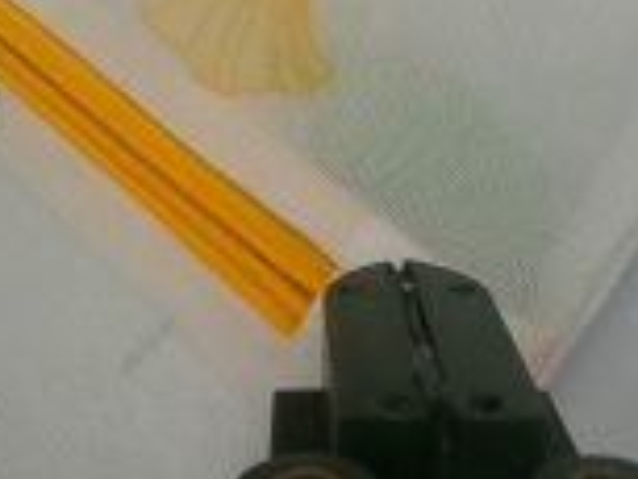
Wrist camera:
How far is the zipper at <6, 43> to pixel <590, 301>? ~10 centimeters.
The zipper at <6, 43> further away than pixel <590, 301>? Yes.
is pixel <185, 247> closer than 7.7 centimeters to the camera No.
Under 7.4 centimeters from the camera, pixel <519, 181>? No.
Where along the depth axis is pixel <252, 227>, counting from the camera? ~11 centimeters.
From where this photo was taken, how far away is pixel <431, 135>? ~12 centimeters.
Along the viewing direction, how far away is pixel <97, 451>? ~10 centimeters.
Depth of pixel <510, 47> from the viewer? ~13 centimeters.
